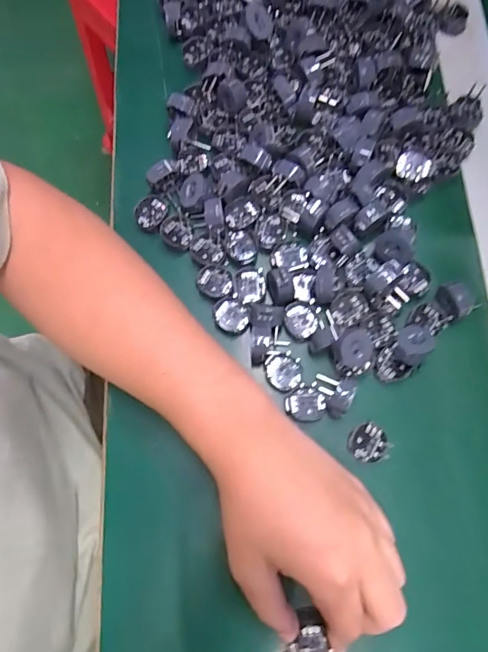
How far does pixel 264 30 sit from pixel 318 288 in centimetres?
24.8

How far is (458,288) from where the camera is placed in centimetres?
33.4

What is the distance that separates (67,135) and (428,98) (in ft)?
3.625

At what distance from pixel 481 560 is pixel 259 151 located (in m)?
0.341

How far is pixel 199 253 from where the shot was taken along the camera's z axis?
36.2 centimetres

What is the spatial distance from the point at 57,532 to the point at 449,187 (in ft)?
1.395

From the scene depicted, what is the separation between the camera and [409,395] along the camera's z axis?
341 mm

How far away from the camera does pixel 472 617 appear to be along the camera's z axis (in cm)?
30.3

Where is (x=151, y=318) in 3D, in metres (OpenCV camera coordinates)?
(-0.058, -0.005, 0.285)

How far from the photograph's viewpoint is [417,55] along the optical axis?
0.381 m

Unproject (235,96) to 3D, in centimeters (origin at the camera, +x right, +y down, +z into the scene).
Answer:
(-0.8, -19.5, 38.6)

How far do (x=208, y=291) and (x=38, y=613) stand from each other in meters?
0.270

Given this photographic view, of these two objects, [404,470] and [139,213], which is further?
[139,213]

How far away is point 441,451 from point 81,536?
11.85 inches

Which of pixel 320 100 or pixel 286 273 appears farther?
pixel 320 100

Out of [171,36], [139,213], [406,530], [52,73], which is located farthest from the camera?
[52,73]

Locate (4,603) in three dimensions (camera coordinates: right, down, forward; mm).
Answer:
(-162, 187, 305)

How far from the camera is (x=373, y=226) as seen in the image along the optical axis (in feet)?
1.156

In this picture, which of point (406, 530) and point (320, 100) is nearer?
point (406, 530)

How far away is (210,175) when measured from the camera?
382 millimetres

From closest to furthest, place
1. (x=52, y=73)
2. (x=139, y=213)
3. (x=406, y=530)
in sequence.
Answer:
(x=406, y=530), (x=139, y=213), (x=52, y=73)

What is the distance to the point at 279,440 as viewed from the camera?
269mm

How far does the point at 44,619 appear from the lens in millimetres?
340
